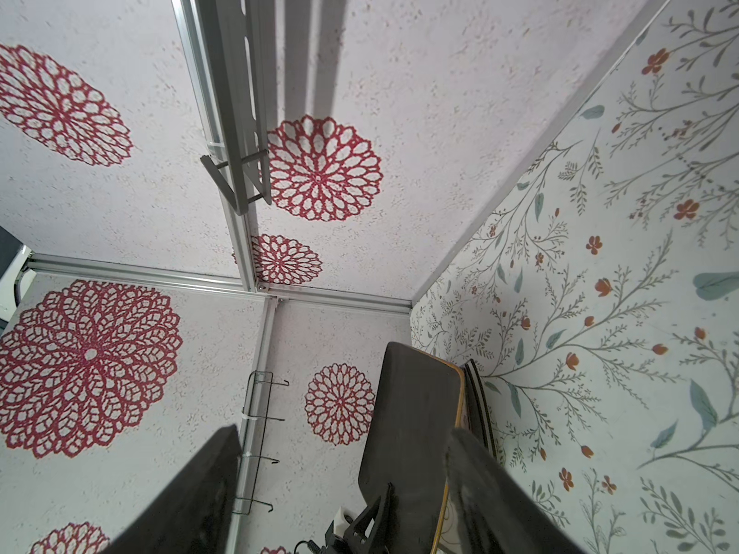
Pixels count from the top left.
Q: I need to know which of the spot at <459, 436> and the spot at <68, 164> is farther from the camera.
A: spot at <68, 164>
Q: How long would a straight line from the spot at <525, 480> to the spot at <632, 219> be in inches? A rough figure will do. Leave out the unit.
A: 11
Q: Not the pixel distance, the real one: how far is the spot at <459, 436> from the spot at <294, 349> in inches? A rough figure will do. Leave out the unit.
A: 28
Q: Estimate how far from the lens the spot at <96, 152> is. [inches] A rough figure will do. Leave out the unit.
A: 17
